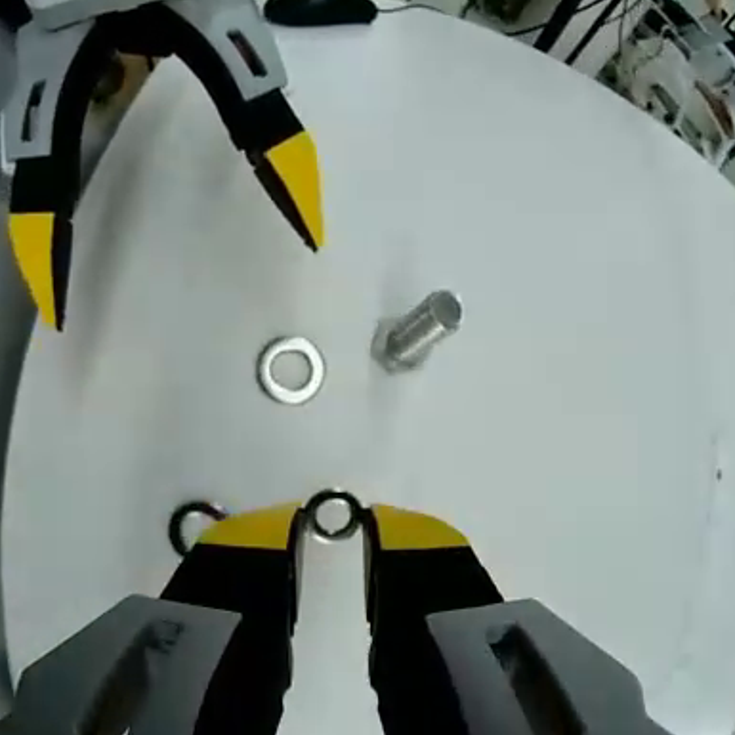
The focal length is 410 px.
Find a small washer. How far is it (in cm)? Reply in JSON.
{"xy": [287, 346], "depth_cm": 21.6}
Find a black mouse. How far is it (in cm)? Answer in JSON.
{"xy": [312, 2], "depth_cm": 28.3}
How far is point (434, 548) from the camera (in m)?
0.08
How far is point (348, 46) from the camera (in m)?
0.30
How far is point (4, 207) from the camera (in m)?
0.21
